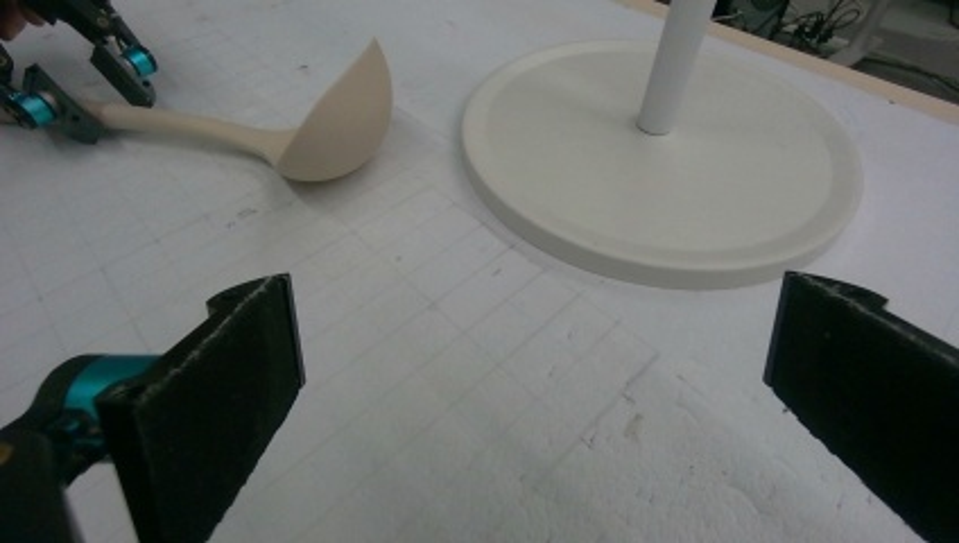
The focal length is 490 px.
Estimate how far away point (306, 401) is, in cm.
17.5
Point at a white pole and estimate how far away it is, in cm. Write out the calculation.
Position in the image: (661, 109)
Endpoints: (657, 59), (691, 70)
Size in the image = √((691 - 657)² + (70 - 59)²) = 36 px
Real size ≈ 1.8 cm
Depth = focal length × real size / size in the image = 490 × 1.8 / 36 = 24.5 cm
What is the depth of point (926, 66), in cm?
160.0
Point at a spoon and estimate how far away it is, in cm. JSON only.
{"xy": [317, 152], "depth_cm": 23.1}
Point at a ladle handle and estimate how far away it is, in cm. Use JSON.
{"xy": [121, 118], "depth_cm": 27.5}
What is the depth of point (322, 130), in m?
0.224
